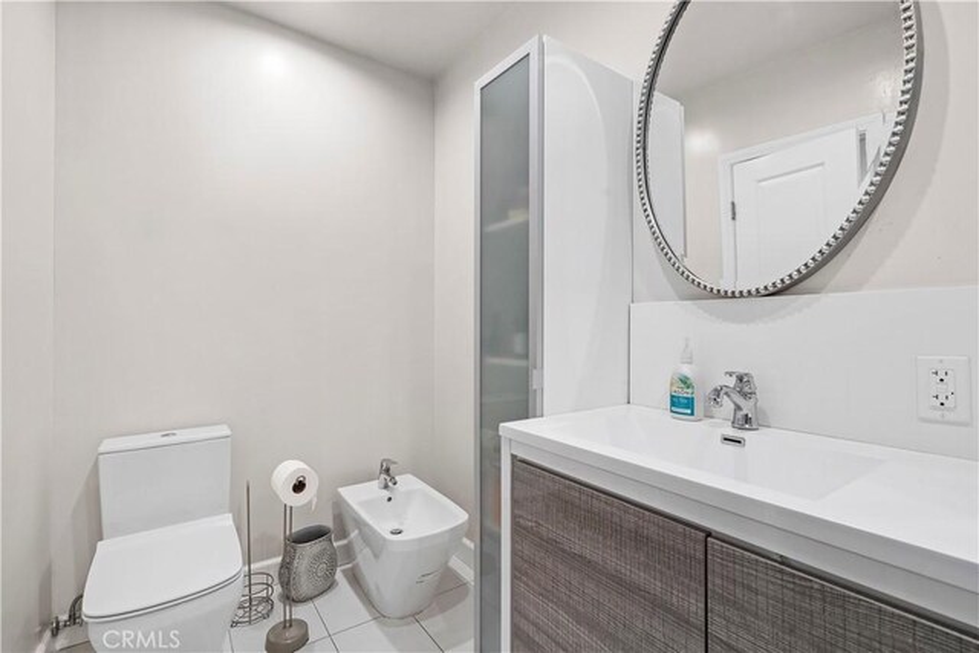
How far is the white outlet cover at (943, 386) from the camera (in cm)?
82.8
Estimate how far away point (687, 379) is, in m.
1.191
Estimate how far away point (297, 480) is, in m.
1.736
